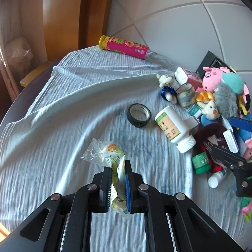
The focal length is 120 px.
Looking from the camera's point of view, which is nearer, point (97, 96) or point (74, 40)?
point (97, 96)

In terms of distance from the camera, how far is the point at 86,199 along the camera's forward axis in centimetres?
6.2

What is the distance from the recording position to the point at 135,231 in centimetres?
15.2

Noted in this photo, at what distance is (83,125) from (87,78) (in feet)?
0.534

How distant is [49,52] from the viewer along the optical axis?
0.595 meters

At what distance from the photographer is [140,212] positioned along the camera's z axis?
65mm

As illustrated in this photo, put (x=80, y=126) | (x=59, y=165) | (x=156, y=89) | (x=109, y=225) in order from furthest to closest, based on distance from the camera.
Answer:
(x=156, y=89) > (x=80, y=126) > (x=59, y=165) > (x=109, y=225)

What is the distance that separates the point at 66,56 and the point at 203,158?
571mm

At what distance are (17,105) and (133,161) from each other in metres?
0.344

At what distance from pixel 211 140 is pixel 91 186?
0.334m

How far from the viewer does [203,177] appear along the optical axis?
0.238 meters

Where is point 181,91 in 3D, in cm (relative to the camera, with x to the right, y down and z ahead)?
(17.1, -10.5, 32.6)

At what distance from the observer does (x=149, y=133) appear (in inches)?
10.63

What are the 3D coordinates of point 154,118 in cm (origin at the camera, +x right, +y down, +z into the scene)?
(7.1, -2.0, 29.7)

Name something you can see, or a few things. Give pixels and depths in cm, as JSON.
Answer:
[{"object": "black tape roll", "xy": [139, 115], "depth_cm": 27.8}, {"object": "yellow-green snack packet", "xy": [114, 165], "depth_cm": 10.1}, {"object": "pink chip tube", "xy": [123, 46], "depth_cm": 42.4}]

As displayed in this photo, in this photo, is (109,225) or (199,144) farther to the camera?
(199,144)

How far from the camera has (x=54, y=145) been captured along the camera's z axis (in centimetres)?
20.4

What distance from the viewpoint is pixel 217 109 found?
11.03 inches
